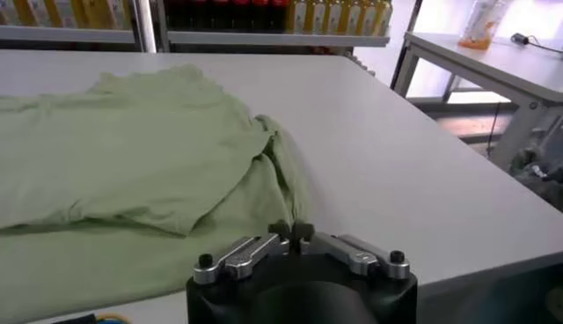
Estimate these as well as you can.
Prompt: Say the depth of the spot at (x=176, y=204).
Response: 10.3 inches

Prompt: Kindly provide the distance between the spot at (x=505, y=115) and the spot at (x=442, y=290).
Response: 113.3 inches

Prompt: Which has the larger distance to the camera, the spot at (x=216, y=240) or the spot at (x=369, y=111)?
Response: The spot at (x=369, y=111)

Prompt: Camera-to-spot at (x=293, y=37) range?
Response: 43.3 inches

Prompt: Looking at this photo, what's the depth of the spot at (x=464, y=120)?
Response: 92.2 inches

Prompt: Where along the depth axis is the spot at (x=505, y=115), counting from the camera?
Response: 96.8 inches

